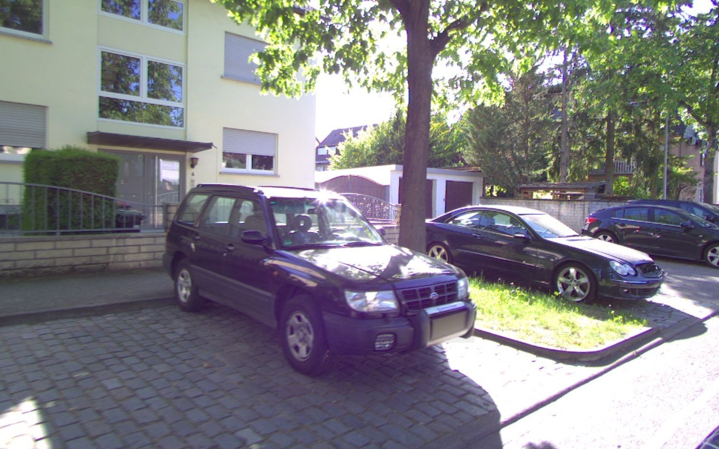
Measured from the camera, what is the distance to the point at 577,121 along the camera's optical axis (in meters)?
23.0

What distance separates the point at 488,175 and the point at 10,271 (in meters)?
20.1

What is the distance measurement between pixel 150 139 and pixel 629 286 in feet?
34.5

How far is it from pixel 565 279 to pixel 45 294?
7.45 meters

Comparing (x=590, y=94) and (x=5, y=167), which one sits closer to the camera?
(x=5, y=167)

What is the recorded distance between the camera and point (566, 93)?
71.8ft

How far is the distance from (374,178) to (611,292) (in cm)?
1215

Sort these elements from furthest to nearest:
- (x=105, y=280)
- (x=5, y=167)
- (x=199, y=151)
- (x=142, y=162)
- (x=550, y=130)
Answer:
(x=550, y=130)
(x=199, y=151)
(x=142, y=162)
(x=5, y=167)
(x=105, y=280)

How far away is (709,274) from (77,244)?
12.6 meters

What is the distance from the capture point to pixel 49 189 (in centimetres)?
719

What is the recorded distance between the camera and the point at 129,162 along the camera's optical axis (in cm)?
1236

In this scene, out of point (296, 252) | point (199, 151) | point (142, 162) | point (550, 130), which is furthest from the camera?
point (550, 130)

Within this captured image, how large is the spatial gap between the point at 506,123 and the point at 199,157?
546 inches

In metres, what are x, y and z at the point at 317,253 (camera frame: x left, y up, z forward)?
(0.38, -0.25, 4.30)

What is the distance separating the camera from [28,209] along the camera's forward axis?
25.9ft

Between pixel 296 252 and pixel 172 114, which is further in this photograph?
pixel 172 114

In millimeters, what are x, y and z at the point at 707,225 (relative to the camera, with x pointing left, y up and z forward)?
(-8899, -12, 12704)

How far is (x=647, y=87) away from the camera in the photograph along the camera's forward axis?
18.2m

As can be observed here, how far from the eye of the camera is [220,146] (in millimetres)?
13978

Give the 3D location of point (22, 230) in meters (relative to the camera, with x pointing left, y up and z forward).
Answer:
(5.01, -0.08, 6.83)

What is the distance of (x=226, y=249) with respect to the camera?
513 cm

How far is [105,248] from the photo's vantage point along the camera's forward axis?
24.8 feet

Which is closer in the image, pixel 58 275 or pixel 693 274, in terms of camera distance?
pixel 58 275
